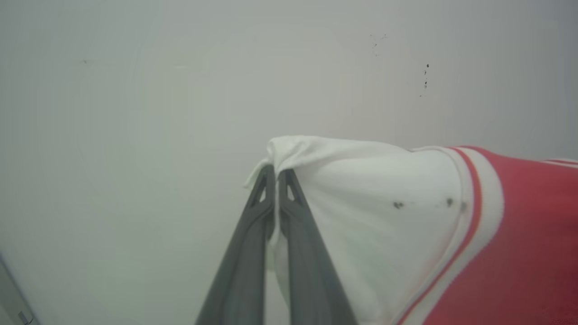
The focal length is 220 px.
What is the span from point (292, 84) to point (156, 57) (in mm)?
208

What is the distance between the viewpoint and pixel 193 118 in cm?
35.3

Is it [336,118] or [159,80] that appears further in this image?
[336,118]

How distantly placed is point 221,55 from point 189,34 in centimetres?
5.4

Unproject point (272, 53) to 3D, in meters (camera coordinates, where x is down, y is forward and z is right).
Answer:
(-0.158, 0.342, -0.024)

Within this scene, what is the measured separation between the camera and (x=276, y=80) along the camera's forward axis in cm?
35.2

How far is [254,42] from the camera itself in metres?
0.335

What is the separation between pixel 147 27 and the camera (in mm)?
315

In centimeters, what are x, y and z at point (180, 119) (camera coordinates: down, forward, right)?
(-5.8, 35.0, -16.9)

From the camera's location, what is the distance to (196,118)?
0.354 metres

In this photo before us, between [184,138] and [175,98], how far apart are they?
6.4 centimetres

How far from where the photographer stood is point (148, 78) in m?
0.328

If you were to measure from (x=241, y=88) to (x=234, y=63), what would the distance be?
3.8 centimetres

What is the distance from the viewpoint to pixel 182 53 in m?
0.327

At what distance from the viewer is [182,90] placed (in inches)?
13.34

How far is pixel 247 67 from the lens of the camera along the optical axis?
34.2 centimetres

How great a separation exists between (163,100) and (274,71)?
176 mm

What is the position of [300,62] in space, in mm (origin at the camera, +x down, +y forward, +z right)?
(-149, 354, 20)

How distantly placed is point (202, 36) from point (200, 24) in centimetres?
1.8
